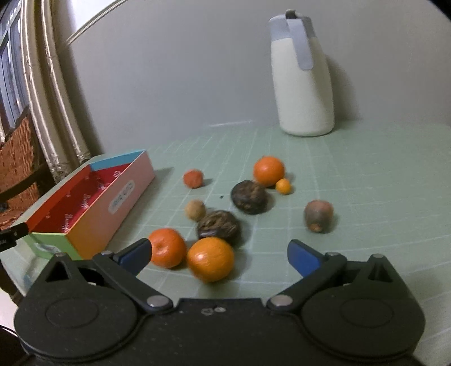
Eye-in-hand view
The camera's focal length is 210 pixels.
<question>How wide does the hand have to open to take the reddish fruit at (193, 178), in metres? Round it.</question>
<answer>0.03 m</answer>
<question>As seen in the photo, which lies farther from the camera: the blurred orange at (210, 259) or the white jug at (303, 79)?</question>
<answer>The white jug</answer>
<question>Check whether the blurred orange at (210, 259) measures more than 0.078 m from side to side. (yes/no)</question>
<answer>No</answer>
